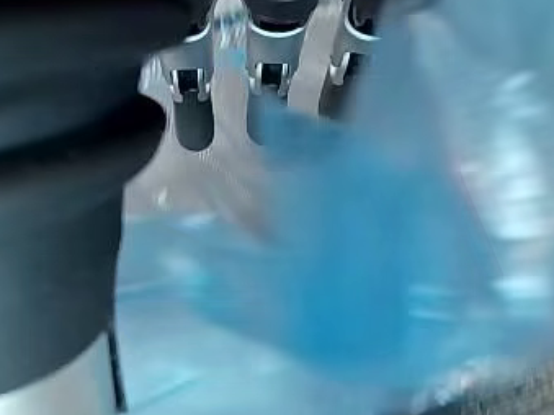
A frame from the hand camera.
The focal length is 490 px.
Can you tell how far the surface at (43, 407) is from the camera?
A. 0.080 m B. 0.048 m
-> A
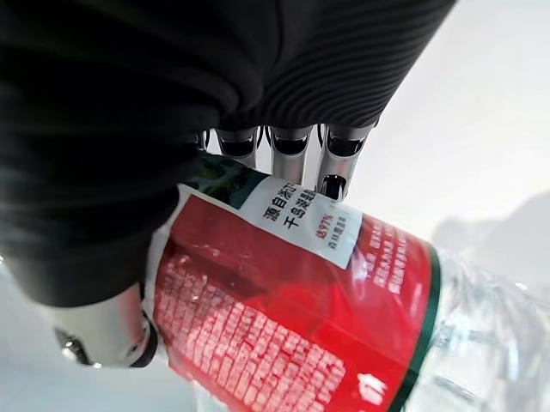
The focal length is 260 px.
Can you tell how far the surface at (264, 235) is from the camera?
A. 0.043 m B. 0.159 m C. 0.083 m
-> C
